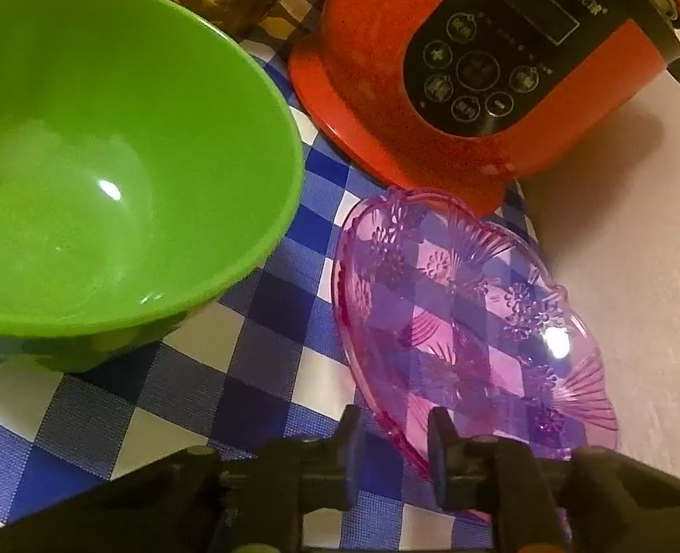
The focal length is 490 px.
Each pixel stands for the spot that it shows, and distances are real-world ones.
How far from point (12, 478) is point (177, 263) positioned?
0.090 m

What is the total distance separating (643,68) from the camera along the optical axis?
229 millimetres

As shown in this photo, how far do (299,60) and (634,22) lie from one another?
0.725 feet

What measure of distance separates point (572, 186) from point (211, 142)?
0.346 metres

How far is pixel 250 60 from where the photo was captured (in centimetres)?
16.4

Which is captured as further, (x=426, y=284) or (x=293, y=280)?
(x=426, y=284)

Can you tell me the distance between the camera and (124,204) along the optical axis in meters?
0.176

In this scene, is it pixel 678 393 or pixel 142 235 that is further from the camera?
pixel 678 393

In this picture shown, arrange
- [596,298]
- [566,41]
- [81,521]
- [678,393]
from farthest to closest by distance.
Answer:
[596,298]
[678,393]
[566,41]
[81,521]

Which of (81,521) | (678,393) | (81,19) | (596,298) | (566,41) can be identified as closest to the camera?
(81,521)

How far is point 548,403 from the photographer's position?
0.267m

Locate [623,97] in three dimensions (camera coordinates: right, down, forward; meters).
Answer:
(0.174, -0.116, 0.255)

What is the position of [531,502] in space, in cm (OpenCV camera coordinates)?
(3.1, 3.8, 7.1)

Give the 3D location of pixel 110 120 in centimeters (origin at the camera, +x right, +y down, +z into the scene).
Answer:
(-9.3, -6.2, 17.4)

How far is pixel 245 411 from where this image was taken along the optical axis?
0.174m

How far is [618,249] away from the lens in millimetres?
328

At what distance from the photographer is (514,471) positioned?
0.277 ft

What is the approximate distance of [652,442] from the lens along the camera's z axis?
0.241 metres

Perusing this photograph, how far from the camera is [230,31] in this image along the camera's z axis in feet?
1.016

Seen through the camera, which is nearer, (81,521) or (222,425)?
(81,521)

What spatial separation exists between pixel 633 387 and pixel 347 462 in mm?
257

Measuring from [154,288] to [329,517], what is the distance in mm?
102

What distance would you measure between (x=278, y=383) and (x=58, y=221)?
0.353ft
